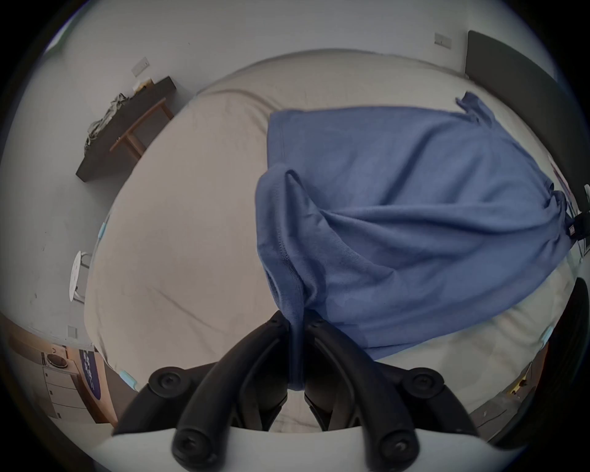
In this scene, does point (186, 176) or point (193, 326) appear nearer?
point (193, 326)

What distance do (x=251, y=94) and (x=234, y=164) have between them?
1.145 feet

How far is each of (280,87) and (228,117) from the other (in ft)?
0.590

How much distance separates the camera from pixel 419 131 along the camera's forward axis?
0.563 ft

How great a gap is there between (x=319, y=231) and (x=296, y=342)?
0.262 feet

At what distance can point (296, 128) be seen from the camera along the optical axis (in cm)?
22.9

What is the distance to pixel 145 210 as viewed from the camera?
0.815 feet

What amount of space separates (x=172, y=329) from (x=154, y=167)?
0.402 meters

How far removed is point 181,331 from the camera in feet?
0.458

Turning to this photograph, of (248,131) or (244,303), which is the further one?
(248,131)

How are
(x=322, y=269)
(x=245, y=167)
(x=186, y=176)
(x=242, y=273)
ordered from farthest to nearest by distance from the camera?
(x=186, y=176), (x=245, y=167), (x=242, y=273), (x=322, y=269)

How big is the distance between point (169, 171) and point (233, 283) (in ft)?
0.994

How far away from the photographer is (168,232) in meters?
0.203

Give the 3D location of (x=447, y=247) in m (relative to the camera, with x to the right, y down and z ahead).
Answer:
(0.131, 0.009, 0.112)

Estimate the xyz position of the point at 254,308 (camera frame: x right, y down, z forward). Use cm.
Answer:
(-3.5, 6.1, 13.9)

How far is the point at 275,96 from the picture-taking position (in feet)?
1.093

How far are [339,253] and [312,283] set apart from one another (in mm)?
30

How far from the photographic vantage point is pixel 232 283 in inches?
6.01

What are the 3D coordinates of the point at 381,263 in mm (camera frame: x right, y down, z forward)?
(68, 21, 126)

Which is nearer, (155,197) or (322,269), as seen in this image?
(322,269)

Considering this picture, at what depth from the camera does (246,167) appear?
220 mm

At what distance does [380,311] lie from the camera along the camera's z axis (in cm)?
11.2

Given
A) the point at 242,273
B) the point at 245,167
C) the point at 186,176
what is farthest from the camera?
the point at 186,176
